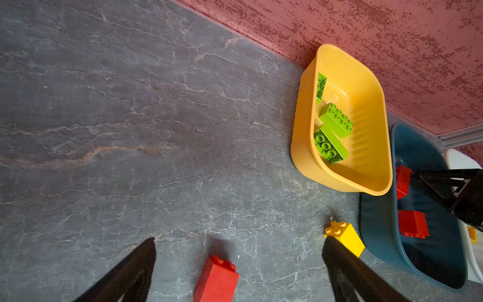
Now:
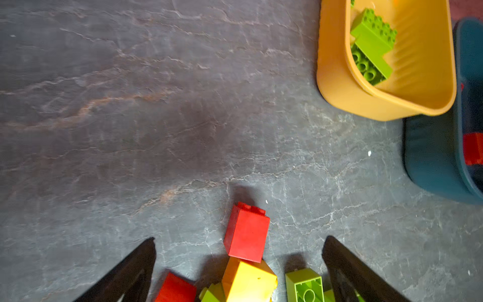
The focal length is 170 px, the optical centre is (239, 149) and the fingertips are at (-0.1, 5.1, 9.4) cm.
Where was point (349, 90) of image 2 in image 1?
[312, 166]
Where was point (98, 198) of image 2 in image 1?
[82, 239]
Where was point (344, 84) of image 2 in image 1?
[309, 161]
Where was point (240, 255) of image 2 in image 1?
out of view
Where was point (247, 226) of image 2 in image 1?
[218, 282]
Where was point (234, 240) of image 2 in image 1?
[204, 295]
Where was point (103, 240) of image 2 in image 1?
[76, 283]
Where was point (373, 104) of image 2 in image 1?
[330, 180]
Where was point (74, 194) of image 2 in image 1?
[59, 233]
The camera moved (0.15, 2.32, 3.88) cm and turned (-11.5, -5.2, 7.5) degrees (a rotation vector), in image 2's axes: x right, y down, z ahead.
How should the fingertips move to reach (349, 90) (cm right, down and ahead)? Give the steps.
Match in image 1: (312, 166)
Lens distortion: small, but non-square pixels can throw off triangulation
Depth by eye: about 19.5 cm
Right of the camera: about 12.6 cm
Down from the camera: about -6.3 cm
Offset = (right, down, depth) - fingertips = (12.6, -6.3, 19.5) - (-0.1, 5.1, 9.4) = (12.7, -11.4, 10.1) cm
Between the fingers? no
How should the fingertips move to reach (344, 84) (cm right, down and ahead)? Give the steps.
Match in image 1: (309, 161)
Lens distortion: small, but non-square pixels can throw off triangulation
Depth by eye: about 19.4 cm
Right of the camera: about 12.0 cm
Down from the camera: about -7.0 cm
Offset = (right, down, depth) - fingertips = (12.0, -7.0, 19.4) - (-0.1, 5.1, 9.4) = (12.1, -12.1, 10.0) cm
Between the fingers? no
